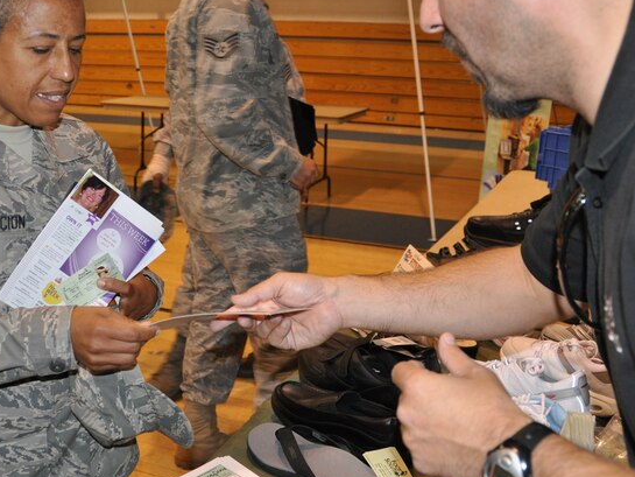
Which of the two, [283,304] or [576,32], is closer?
[576,32]

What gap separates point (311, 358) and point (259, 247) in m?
1.26

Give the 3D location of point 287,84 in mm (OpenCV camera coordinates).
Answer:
(-137, -692, 3506)

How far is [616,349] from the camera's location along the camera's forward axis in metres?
1.03

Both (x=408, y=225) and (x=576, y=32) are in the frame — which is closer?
(x=576, y=32)

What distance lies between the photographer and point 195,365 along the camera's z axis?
3418mm

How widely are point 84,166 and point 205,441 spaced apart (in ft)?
6.01

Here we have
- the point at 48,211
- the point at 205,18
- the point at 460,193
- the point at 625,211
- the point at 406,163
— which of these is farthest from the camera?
the point at 406,163

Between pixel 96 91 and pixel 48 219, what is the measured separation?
14497 mm

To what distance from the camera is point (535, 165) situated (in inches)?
191

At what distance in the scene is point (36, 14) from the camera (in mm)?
1651

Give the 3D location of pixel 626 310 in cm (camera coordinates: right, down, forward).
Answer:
(36, 8, 98)

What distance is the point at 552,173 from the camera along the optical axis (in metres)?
3.89

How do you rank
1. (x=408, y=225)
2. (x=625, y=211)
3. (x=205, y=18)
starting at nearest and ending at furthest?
1. (x=625, y=211)
2. (x=205, y=18)
3. (x=408, y=225)

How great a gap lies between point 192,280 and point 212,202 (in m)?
0.51

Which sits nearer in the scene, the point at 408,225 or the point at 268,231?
the point at 268,231

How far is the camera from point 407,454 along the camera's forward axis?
181cm

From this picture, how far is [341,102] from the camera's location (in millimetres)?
14021

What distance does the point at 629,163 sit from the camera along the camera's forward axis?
951mm

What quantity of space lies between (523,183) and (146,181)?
93.8 inches

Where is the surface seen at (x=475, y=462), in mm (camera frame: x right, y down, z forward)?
(210, 298, 1093)

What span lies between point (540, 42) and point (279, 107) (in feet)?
7.60

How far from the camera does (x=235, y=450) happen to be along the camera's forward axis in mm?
1763
